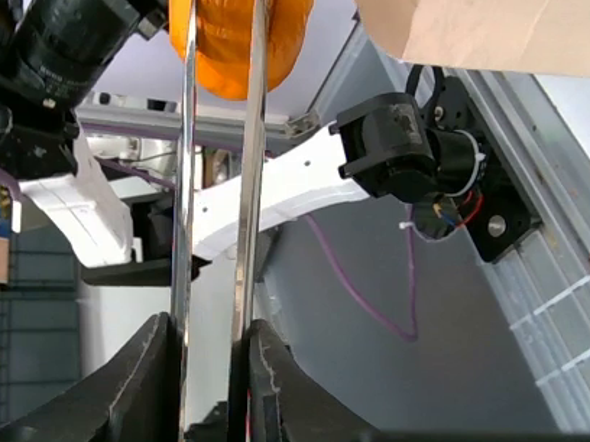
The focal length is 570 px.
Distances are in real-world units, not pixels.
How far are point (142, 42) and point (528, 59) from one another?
60.1 cm

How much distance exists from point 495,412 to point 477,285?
0.123 m

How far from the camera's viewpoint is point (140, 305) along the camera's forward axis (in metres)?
2.613

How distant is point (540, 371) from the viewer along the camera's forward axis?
0.506 metres

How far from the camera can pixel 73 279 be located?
2508mm

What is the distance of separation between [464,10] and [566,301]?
0.355 metres

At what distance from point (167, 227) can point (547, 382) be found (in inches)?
15.24

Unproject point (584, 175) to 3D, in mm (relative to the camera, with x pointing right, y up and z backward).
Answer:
(235, 36, -489)

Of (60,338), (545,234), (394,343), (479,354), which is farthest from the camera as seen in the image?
(60,338)

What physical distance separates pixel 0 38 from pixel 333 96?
591mm

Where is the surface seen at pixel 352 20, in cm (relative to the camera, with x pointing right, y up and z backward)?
(7.5, 27.0, -79.8)

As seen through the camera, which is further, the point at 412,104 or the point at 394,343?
the point at 394,343

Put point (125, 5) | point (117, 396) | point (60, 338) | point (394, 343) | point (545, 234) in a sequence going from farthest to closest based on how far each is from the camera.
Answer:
point (60, 338), point (394, 343), point (545, 234), point (125, 5), point (117, 396)

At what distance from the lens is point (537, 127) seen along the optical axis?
0.535 metres

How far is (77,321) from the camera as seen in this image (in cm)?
239.4

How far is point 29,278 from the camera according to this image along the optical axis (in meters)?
2.419

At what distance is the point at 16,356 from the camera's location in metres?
2.193

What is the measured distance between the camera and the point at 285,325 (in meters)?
0.959

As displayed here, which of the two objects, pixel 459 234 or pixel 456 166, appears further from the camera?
pixel 459 234

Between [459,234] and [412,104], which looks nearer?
[412,104]

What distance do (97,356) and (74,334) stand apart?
0.458ft

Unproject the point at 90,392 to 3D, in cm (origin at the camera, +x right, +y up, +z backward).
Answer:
(-3.3, -2.8, -8.8)

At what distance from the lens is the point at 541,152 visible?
0.528 m
